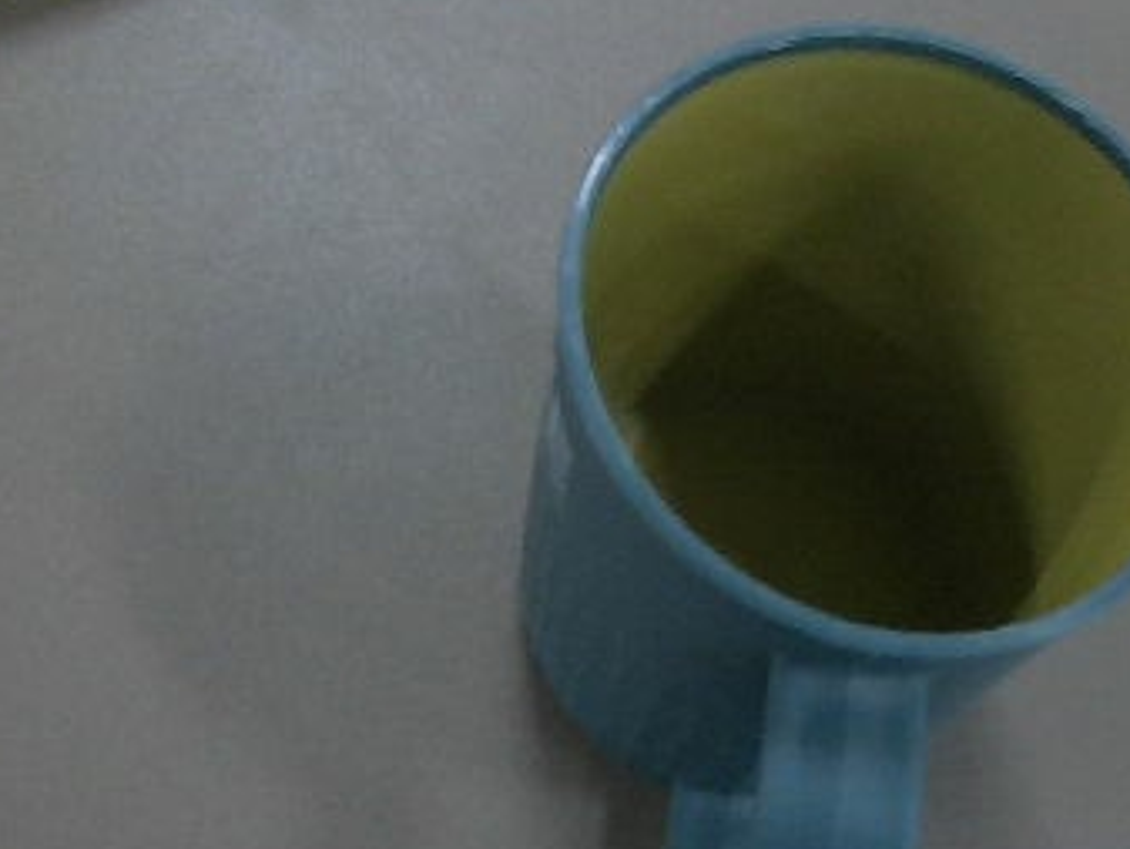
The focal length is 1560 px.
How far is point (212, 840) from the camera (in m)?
0.231
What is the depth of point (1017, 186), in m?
0.216
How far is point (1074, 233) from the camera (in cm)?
21.5
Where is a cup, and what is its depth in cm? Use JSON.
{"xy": [883, 421], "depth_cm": 27.2}
